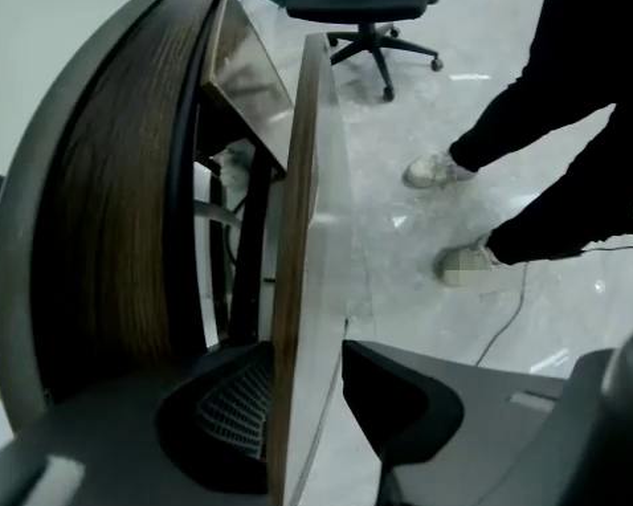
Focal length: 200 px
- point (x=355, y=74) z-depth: 84.8 centimeters
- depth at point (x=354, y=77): 84.9 centimeters
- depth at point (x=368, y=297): 73.9 centimeters
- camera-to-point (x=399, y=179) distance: 75.2 centimeters
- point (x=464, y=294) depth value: 65.4 centimeters
